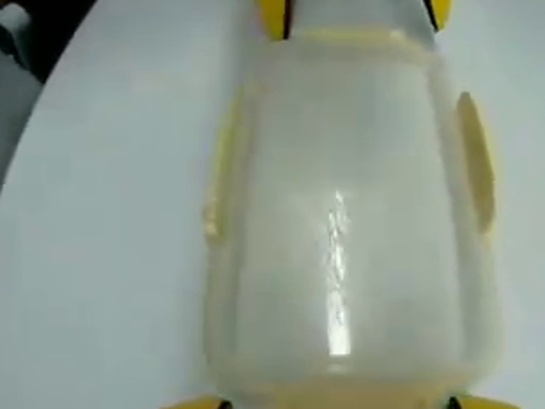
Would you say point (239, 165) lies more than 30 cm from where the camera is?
no

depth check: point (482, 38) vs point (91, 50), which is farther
Point (91, 50) lies farther out.

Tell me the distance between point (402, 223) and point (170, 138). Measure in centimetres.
Looks like 11.8 cm.

